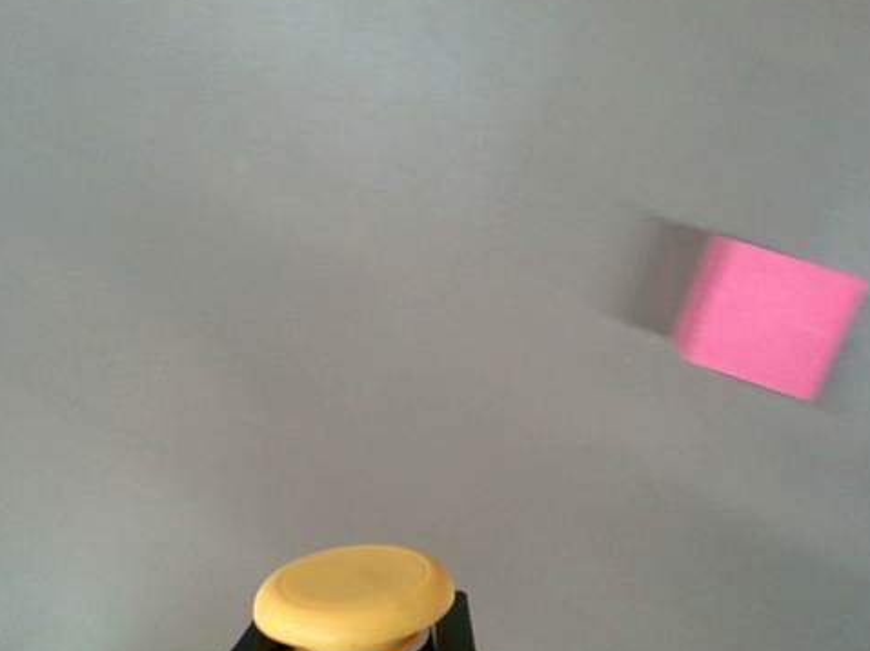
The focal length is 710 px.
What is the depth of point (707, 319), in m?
0.330
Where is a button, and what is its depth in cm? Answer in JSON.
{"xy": [354, 600], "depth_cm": 12.4}
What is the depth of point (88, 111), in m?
0.445
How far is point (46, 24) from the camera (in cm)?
43.7
